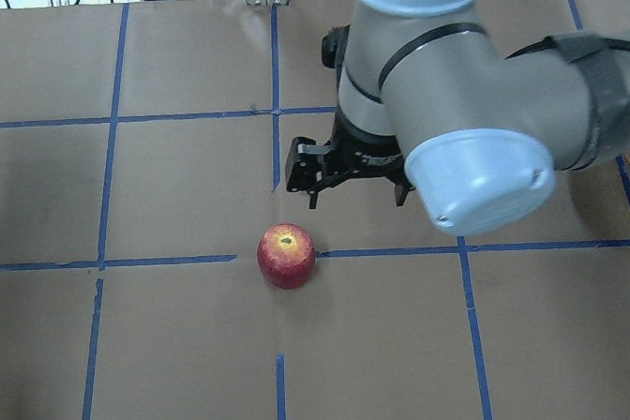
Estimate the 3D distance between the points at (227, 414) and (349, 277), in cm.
23.8
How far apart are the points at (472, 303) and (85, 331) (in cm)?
50.1
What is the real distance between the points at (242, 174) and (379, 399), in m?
0.368
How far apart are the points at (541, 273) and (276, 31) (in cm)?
54.8
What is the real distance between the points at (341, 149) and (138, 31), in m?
0.626
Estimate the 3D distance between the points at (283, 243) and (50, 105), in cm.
45.1
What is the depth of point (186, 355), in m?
0.832
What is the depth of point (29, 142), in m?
0.990
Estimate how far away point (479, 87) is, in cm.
38.3
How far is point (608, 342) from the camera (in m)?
0.812
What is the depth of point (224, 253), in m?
0.890
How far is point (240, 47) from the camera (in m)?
1.039
